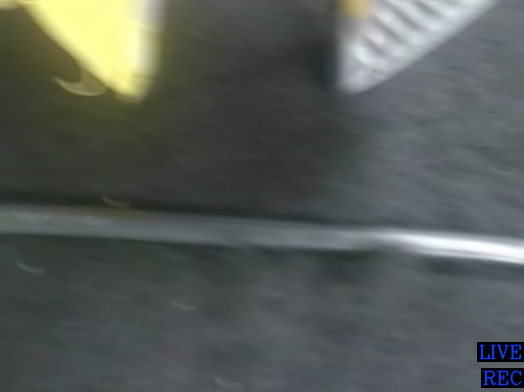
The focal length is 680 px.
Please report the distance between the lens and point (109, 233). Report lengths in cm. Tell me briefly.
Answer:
The camera is 11.2 centimeters from point (109, 233).
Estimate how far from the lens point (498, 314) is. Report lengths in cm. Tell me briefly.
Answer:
Estimated at 10.9 centimeters.
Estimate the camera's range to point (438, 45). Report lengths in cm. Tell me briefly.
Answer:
Looks like 12.1 centimeters.
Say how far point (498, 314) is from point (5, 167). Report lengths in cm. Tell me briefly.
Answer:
My estimate is 8.5 centimeters.
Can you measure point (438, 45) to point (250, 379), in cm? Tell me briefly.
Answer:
roughly 6.6 centimeters
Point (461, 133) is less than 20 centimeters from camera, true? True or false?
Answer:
true
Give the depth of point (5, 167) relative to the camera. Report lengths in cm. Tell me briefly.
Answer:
11.7 centimeters, roughly.
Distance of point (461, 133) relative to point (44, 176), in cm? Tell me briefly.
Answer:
7.2 centimeters
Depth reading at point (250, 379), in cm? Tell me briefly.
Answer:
Estimated at 10.7 centimeters.
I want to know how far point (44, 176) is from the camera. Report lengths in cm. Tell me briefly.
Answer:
Maybe 11.7 centimeters.
